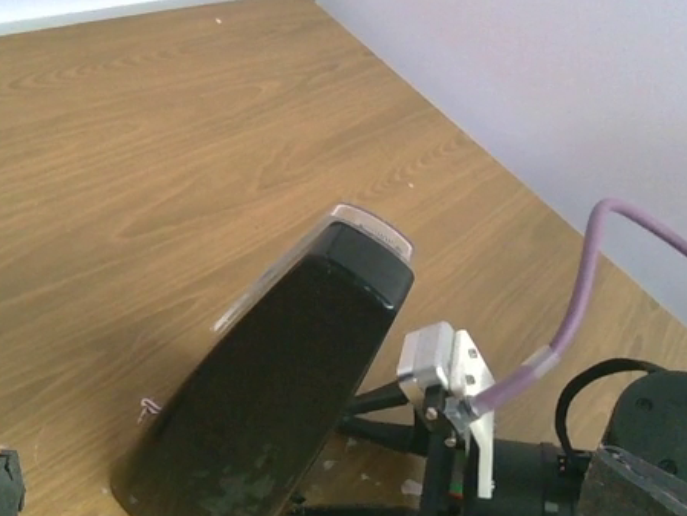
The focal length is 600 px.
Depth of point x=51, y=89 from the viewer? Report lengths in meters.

It's about 0.477 m away.

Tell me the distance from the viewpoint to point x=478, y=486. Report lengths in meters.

I'd say 0.309 m.

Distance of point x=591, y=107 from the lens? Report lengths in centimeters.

It's 69.0 cm away.

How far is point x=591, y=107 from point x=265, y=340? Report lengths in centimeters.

Best guess: 58.7 cm.

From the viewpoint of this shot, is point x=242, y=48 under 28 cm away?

No

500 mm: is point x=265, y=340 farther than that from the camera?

No

